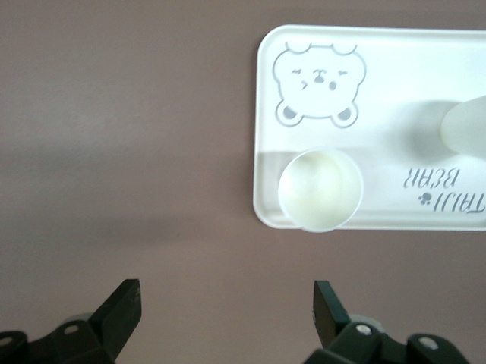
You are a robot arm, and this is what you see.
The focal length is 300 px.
Rotate the picture 90 degrees anticlockwise: which edge, top or bottom, is the cup now closer to?
Answer:
Top
In photo terms, if a rope tied to the cup is pulled leftwards, does the cup move away from the centre or toward the centre?
Answer:
Toward the centre
